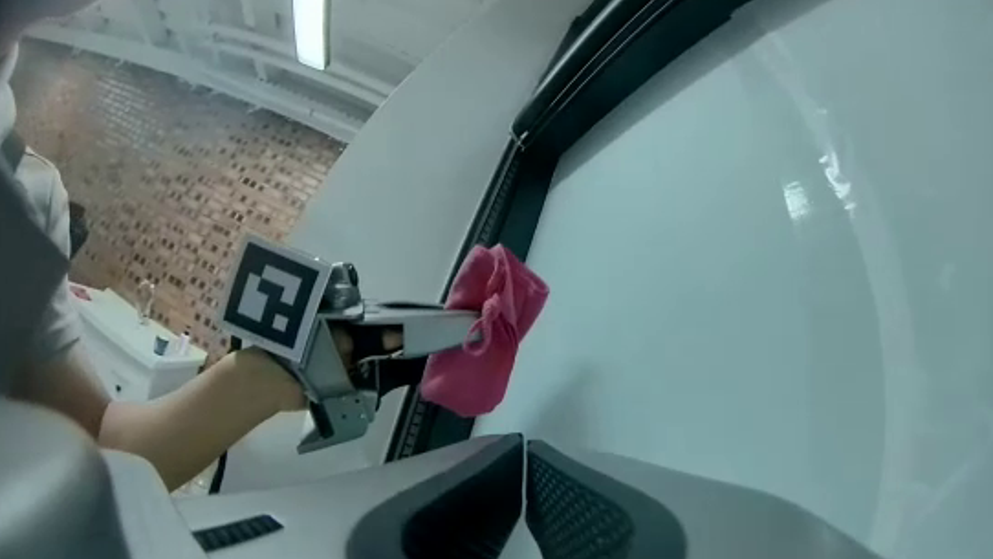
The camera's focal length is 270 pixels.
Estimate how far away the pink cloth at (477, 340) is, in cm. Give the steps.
True span ≈ 13.7 cm
Opposite edges: (448, 407), (515, 257)
Apparent span = √((515 - 448)² + (407 - 257)²) = 164 px
Depth = focal length × true span / apparent span = 270 × 13.7 / 164 = 22.6 cm
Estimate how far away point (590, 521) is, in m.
0.065
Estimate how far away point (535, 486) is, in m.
0.092
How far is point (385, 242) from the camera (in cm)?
43.7
